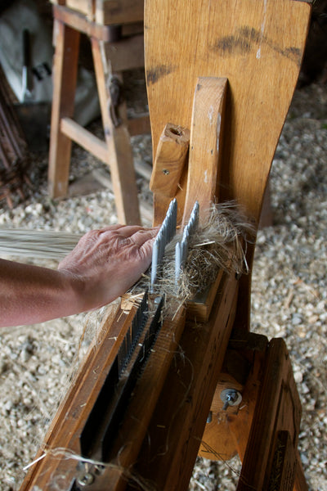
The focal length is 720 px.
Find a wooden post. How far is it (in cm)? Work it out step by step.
Location: (116, 144)
Endpoints: (95, 38), (134, 224)
Apparent size = √((134 − 95)² + (224 − 38)²) = 190 px
Physical size ≈ 60.2 cm
Depth = focal length × physical size ÷ apparent size = 720 × 60.2 ÷ 190 = 228.1 cm
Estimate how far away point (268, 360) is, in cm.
141.6
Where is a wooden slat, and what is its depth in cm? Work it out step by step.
Location: (61, 105)
Endpoints: (55, 197), (66, 25)
Apparent size = √((66 − 55)² + (197 − 25)²) = 172 px
Physical size ≈ 58.7 cm
Depth = focal length × physical size ÷ apparent size = 720 × 58.7 ÷ 172 = 245.7 cm
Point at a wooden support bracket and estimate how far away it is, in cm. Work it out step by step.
Location: (204, 144)
Endpoints: (199, 218), (212, 77)
Apparent size = √((212 − 199)² + (218 − 77)²) = 142 px
Physical size ≈ 27.4 cm
Depth = focal length × physical size ÷ apparent size = 720 × 27.4 ÷ 142 = 138.9 cm
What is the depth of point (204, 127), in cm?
138.2
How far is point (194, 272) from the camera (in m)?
1.324
